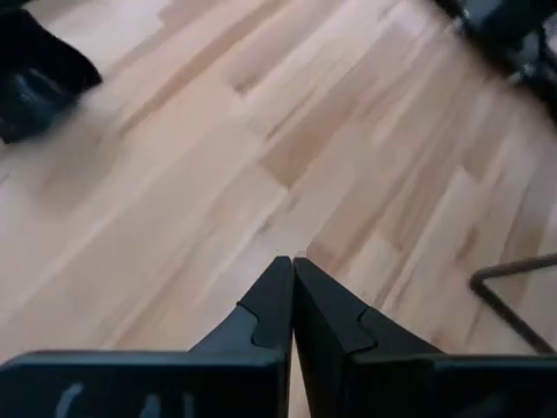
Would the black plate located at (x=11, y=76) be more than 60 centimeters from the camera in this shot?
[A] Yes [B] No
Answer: [B]
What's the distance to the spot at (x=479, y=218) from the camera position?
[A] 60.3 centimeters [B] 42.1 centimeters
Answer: [B]
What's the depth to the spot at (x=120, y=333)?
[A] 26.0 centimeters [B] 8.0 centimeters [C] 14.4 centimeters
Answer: [A]
